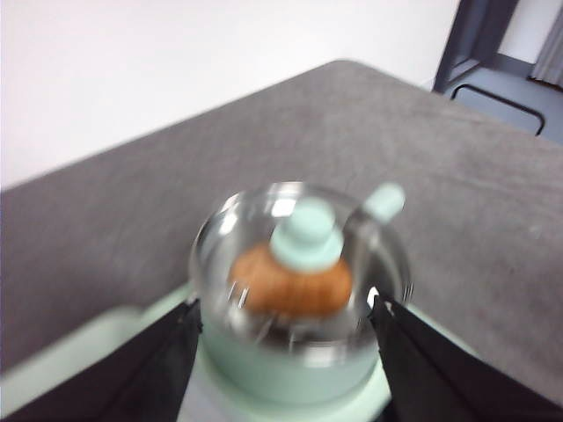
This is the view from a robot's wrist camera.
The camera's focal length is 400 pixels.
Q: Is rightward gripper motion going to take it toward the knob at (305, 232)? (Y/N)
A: Y.
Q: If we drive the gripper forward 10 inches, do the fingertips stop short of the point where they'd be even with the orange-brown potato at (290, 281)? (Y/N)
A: N.
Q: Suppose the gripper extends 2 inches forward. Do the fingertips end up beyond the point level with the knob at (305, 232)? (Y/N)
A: N.
